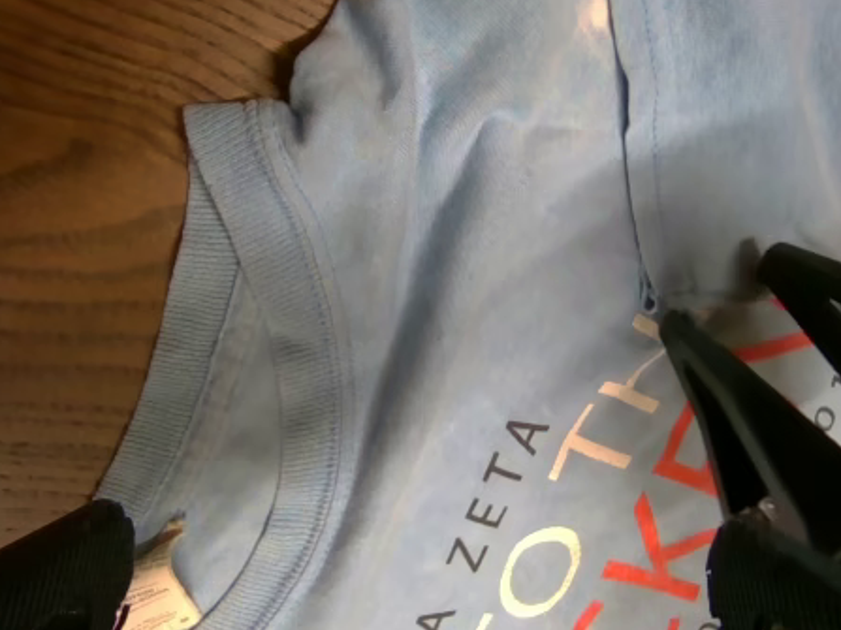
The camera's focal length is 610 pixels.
How far past the fingertips, in the pointing direction, is the blue fabric @ (525, 175)? In centimeters, please.
Answer: Still 10.9 cm.
How far past the fingertips, in the pointing direction, is the small beige neck label? In centimeters, please.
Answer: Still 4.9 cm.
can u tell if the blue fabric @ (525, 175) is left or right of gripper
Answer: Right, as far as I can tell.
Vertically, in the tool's frame, how far is it from the tool tip's line to the blue fabric @ (525, 175)? In centimeters, please.
Answer: Shift 3.1 cm up to line up.
Sideways move to line up with the small beige neck label, please. In centimeters, please.
Answer: Approximately 7.4 cm left.
Seen from my wrist camera, is the small beige neck label above or below my line, and how far? In centimeters, please.
Answer: Looks like 8.1 cm down.
